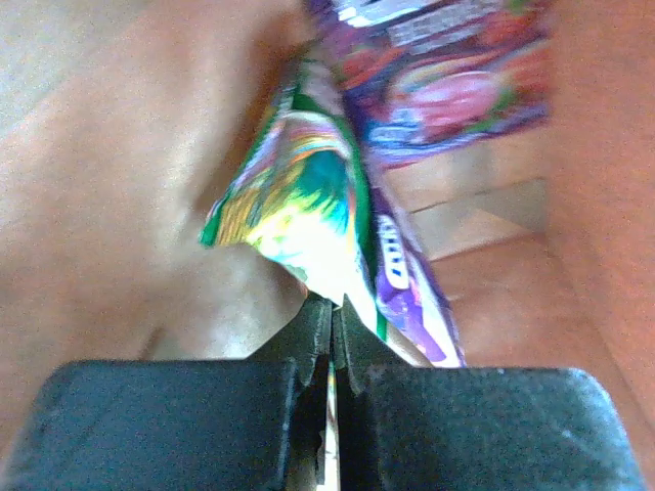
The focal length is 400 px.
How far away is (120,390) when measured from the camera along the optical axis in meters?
0.033

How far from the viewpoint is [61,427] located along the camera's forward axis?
0.031 metres

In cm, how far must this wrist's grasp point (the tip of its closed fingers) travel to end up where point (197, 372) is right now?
11.6

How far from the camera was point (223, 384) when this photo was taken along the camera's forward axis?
0.110 ft

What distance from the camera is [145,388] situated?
33 millimetres

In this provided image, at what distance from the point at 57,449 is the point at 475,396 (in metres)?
0.033

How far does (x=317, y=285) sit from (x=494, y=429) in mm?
98

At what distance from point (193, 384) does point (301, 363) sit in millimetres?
48

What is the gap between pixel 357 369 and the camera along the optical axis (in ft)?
0.248

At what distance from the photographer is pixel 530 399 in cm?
3.3

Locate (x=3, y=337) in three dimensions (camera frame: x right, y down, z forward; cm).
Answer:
(-10.5, 2.8, 12.5)

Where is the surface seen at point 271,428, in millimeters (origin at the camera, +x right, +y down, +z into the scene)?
(-5, 15, 34)

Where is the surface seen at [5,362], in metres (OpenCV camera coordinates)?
(-0.104, 0.036, 0.125)

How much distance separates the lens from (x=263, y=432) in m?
0.033

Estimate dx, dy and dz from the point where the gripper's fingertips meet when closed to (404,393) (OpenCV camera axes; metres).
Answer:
(0.007, -0.006, -0.116)

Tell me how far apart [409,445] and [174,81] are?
0.186 m

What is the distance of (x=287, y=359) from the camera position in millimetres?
83

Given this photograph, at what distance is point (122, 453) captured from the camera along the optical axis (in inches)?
1.19
